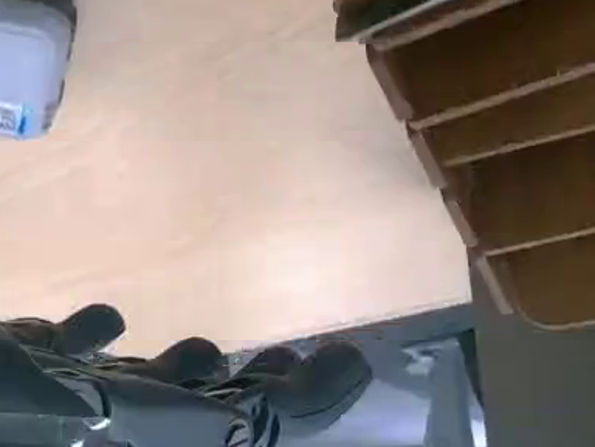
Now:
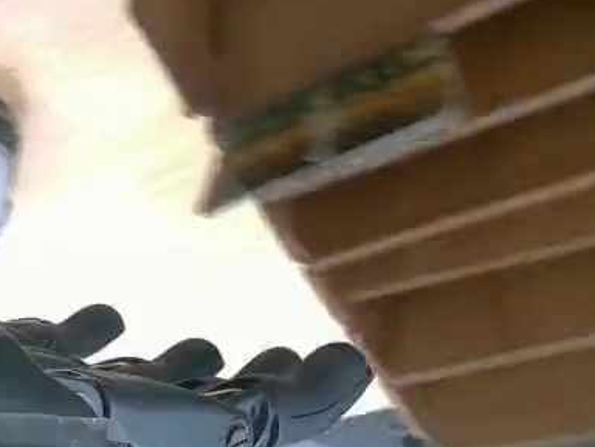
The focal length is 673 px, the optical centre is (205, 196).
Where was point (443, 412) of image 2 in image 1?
[535, 282]
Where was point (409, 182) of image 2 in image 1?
[531, 29]
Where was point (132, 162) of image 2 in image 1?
[192, 38]
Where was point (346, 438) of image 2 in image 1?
hidden
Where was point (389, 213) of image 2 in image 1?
[507, 63]
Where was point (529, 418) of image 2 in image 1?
out of view
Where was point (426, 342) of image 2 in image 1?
[526, 210]
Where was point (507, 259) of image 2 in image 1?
out of view
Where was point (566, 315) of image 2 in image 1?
out of view
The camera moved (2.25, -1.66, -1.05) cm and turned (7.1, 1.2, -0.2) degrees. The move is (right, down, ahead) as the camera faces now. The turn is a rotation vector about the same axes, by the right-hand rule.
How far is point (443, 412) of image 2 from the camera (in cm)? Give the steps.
Same point in image 1: (535, 282)
Lens distortion: small
Without the rotation = (535, 282) rotated by (-7.1, -1.2, 0.2) degrees = (525, 368)
Shift in x = 525 - 443 = 82 px
Pixels from centre = 525 - 205 = 320 px
Depth = (focal length * move right - pixels from centre * move ahead) / shift = (673 * 2.25 - 320 * (-1.05)) / 82 = (1514.25 - (-336)) / 82 = 1850.25 / 82 = 22.6 cm
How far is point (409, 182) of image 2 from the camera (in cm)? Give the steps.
Same point in image 1: (531, 29)
Lens distortion: small
Without the rotation = (531, 29) rotated by (-7.1, -1.2, 0.2) degrees = (507, 118)
Shift in x = 507 - 409 = 98 px
Pixels from centre = 507 - 205 = 302 px
Depth = (focal length * move right - pixels from centre * move ahead) / shift = (673 * 2.25 - 302 * (-1.05)) / 98 = (1514.25 - (-317.1)) / 98 = 1831.35 / 98 = 18.7 cm
